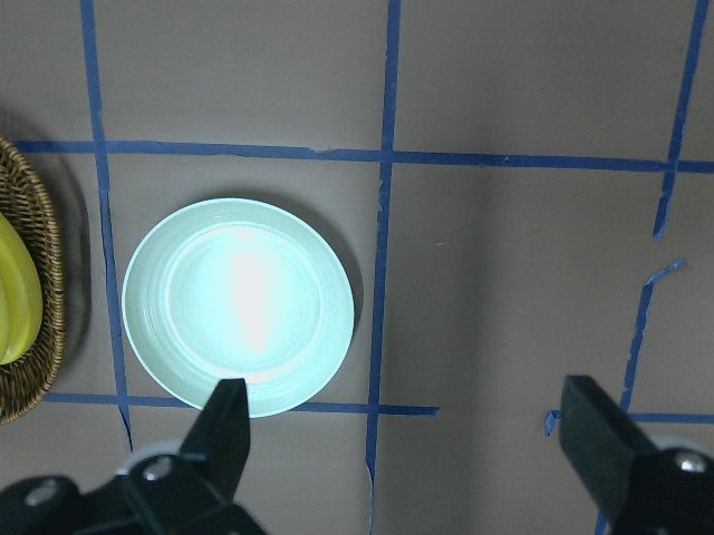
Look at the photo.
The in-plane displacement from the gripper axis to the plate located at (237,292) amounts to 5.2 inches left and 1.9 inches down.
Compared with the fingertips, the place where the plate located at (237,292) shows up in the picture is higher.
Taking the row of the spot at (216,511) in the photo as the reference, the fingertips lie above it.
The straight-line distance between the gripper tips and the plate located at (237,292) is 12.8 inches.
